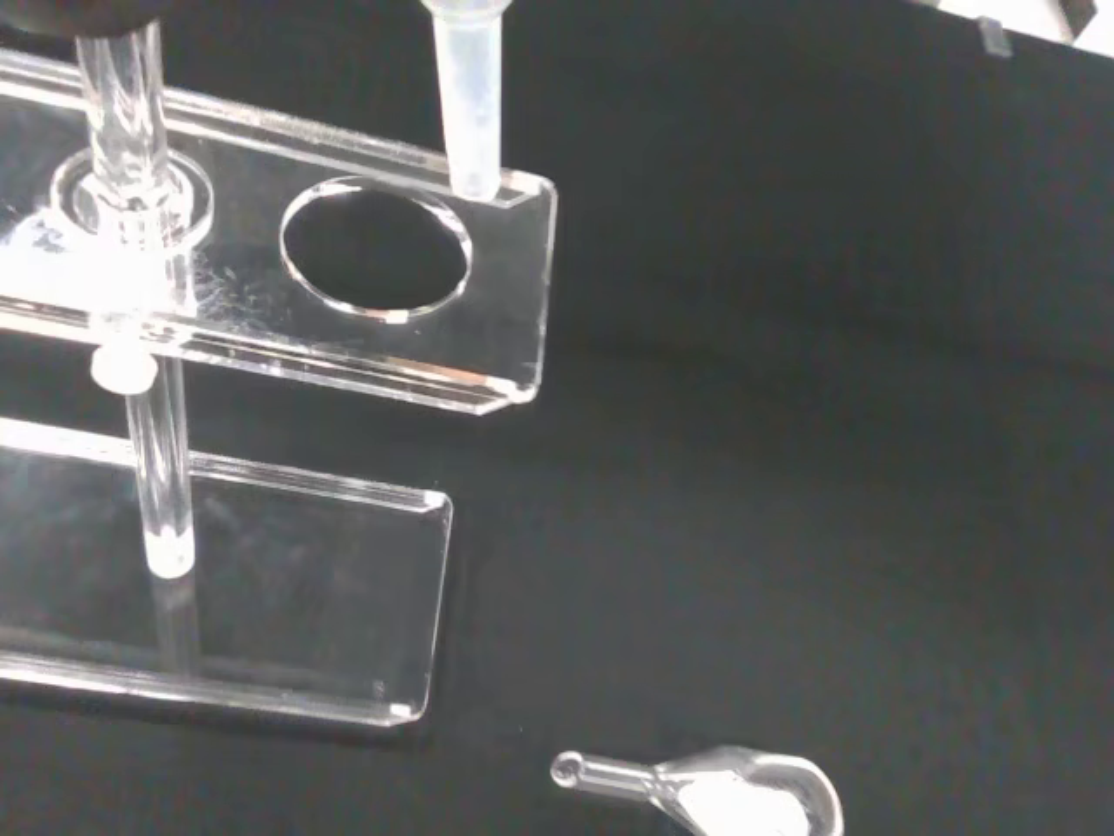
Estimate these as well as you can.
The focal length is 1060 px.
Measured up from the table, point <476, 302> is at 18.7 centimeters.
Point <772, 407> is 0.0 centimeters above the table.
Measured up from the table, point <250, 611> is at 0.0 centimeters.
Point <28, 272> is 18.5 centimeters above the table.
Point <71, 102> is 18.9 centimeters above the table.
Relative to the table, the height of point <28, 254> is 18.5 centimeters.
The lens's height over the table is 37.9 centimeters.
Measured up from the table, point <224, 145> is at 19.1 centimeters.
